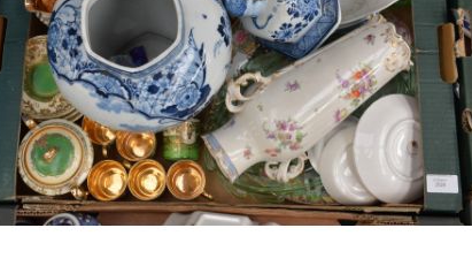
Operator: How far into the scene is the surface at (317, 52), counting from the camera?
Robot: ~44.9 inches.
Operator: From the camera's viewpoint, is the surface at (82, 43) closer in than the cardboard box tray at (427, 76)?
Robot: Yep.
Operator: How far is the white ceramic vase at (307, 97) from me, looking through this camera?
Robot: ~44.0 inches.
Operator: is the surface at (131, 164) behind the surface at (175, 114) depth-wise
Robot: Yep.
Operator: What's the z-distance of the white porcelain saucer at (391, 150) from the camera?
Robot: ~45.3 inches.
Operator: Next, the distance between the white ceramic vase at (307, 97) and the white porcelain saucer at (391, 150).
Robot: ~5.3 inches.
